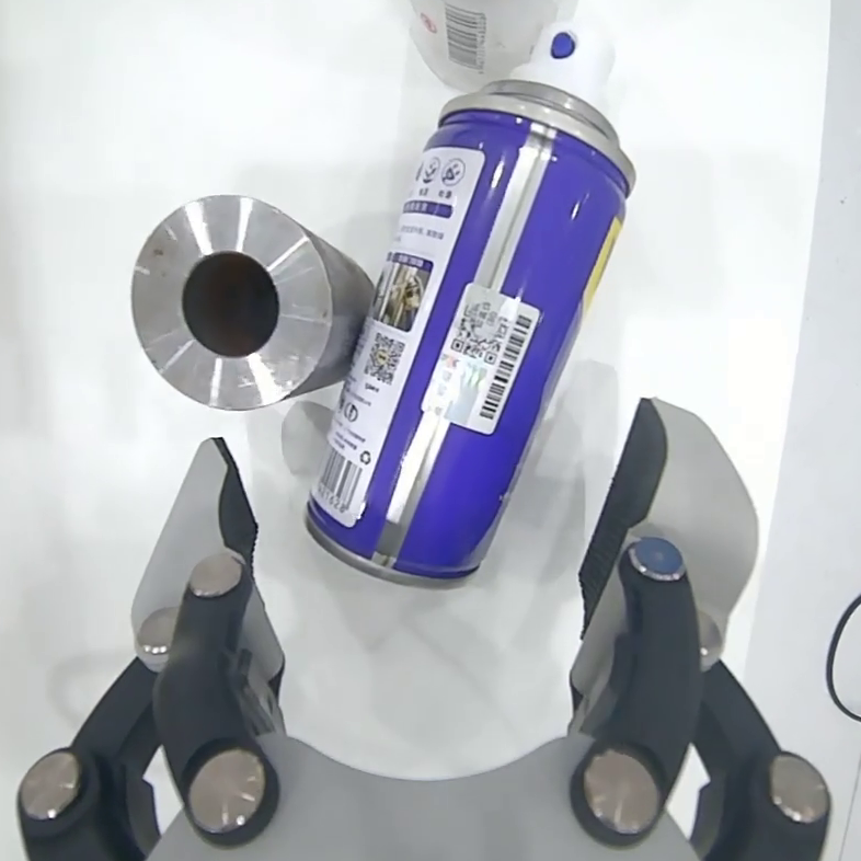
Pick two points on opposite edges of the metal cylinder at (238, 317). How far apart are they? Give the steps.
True size ≈ 3.9 cm
Opposite edges: (187, 396), (300, 225)
Size in pixels = √((300 − 187)² + (396 − 225)²) = 205 px
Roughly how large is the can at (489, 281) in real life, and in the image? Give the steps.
True size ≈ 10.7 cm
Opposite edges: (388, 577), (563, 67)
Size in pixels = √((563 − 388)² + (577 − 67)²) = 539 px
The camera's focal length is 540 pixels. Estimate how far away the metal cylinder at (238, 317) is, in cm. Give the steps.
Distance = focal length × true size / size in pixels = 540 × 3.9 / 205 = 10.3 cm
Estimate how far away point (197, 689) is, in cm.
6.9
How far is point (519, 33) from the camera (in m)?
0.10
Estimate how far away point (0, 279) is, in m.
0.15
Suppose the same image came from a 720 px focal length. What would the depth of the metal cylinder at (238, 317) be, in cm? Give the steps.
Distance = focal length × true size / size in pixels = 720 × 3.9 / 205 = 13.7 cm
